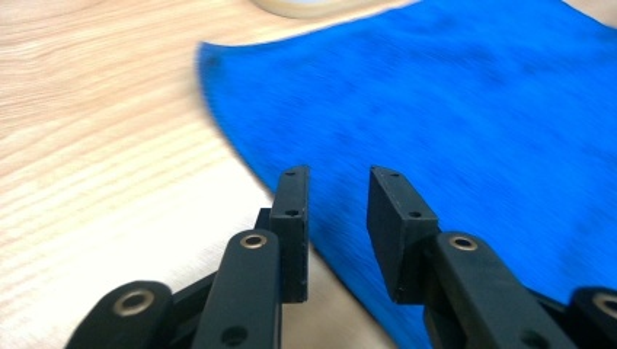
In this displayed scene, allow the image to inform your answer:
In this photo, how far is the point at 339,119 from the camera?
0.157 metres

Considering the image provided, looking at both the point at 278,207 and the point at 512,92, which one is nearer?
the point at 278,207

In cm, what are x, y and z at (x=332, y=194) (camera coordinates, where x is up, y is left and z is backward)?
(-0.8, -0.9, -12.5)

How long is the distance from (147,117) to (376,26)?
147 millimetres

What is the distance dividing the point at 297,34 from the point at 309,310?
16.0cm

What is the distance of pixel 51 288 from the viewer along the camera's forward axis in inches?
4.13

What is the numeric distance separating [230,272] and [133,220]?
3.15 inches

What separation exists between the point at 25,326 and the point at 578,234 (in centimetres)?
21.7

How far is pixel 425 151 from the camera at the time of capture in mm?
153

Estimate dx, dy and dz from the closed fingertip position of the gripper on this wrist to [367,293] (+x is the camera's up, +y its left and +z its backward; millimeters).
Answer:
(-33, -10, 6)

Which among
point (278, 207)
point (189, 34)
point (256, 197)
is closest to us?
point (278, 207)

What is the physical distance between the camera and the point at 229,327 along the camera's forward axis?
51mm

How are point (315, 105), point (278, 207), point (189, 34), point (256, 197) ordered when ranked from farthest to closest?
point (189, 34)
point (315, 105)
point (256, 197)
point (278, 207)

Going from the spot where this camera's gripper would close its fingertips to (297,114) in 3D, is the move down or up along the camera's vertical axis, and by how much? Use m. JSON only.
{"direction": "up", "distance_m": 0.037}

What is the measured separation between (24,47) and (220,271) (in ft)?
0.603

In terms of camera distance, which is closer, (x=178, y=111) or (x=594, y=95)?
(x=178, y=111)

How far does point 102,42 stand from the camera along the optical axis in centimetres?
17.0

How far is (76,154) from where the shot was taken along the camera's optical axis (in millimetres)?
132

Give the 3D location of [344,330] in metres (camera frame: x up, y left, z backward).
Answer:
(-0.055, -0.012, -0.111)

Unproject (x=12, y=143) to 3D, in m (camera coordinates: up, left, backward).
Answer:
(0.013, 0.123, -0.130)

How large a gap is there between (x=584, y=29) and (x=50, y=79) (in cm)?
35.6

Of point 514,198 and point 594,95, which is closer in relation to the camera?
point 514,198

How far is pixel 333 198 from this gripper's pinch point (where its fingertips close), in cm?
1.0

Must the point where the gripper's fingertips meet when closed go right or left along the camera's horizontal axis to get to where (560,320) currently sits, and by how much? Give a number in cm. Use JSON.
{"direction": "right", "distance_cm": 3.8}

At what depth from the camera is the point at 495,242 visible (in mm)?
124

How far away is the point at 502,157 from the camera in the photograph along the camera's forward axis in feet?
0.529

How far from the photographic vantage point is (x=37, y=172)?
0.411ft
